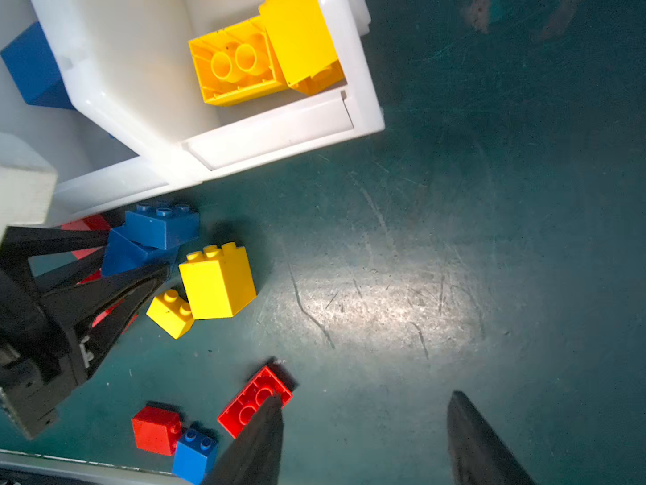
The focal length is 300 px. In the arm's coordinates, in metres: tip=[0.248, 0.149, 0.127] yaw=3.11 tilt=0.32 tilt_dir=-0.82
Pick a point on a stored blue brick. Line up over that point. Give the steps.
Stored blue brick: pixel (162, 225)
Where the gripper would land: (393, 280)
Offset right in the image ≈ -0.152 m
Offset up in the image ≈ 0.036 m
Image right, in the arm's axes = (cos(yaw), sin(yaw)) = (cos(3.11), sin(3.11)) = (-1.000, 0.032)
Image up, in the arm's axes = (-sin(yaw), cos(yaw)) = (-0.032, -1.000)
Move = offset right × image right + offset up × image up = -0.152 × (-1.000, 0.032) + 0.036 × (-0.032, -1.000) = (0.151, -0.041) m
Goal = tip + move = (0.248, 0.149) + (0.151, -0.041) = (0.399, 0.108) m
Length of the move = √(0.151² + (-0.041)²) = 0.156 m
Already lined up (within 0.02 m)? 0.156 ≥ 0.02, so no
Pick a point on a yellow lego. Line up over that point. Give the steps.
Yellow lego: pixel (215, 270)
Where the gripper would land: (393, 280)
Offset right in the image ≈ -0.114 m
Offset up in the image ≈ 0.009 m
Image right, in the arm's axes = (cos(yaw), sin(yaw)) = (cos(3.11), sin(3.11)) = (-1.000, 0.032)
Image up, in the arm's axes = (-sin(yaw), cos(yaw)) = (-0.032, -1.000)
Move = offset right × image right + offset up × image up = -0.114 × (-1.000, 0.032) + 0.009 × (-0.032, -1.000) = (0.114, -0.013) m
Goal = tip + move = (0.248, 0.149) + (0.114, -0.013) = (0.362, 0.136) m
Length of the move = √(0.114² + (-0.013)²) = 0.115 m
Already lined up (within 0.02 m)? 0.115 ≥ 0.02, so no
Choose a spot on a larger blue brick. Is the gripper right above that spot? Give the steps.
Larger blue brick: pixel (28, 56)
Where the gripper would land: (393, 280)
Offset right in the image ≈ -0.224 m
Offset up in the image ≈ 0.133 m
Image right, in the arm's axes = (cos(yaw), sin(yaw)) = (cos(3.11), sin(3.11)) = (-1.000, 0.032)
Image up, in the arm's axes = (-sin(yaw), cos(yaw)) = (-0.032, -1.000)
Move = offset right × image right + offset up × image up = -0.224 × (-1.000, 0.032) + 0.133 × (-0.032, -1.000) = (0.220, -0.140) m
Goal = tip + move = (0.248, 0.149) + (0.220, -0.140) = (0.468, 0.009) m
Length of the move = √(0.220² + (-0.140)²) = 0.261 m
Lined up (within 0.02 m)? 0.261 ≥ 0.02, so no
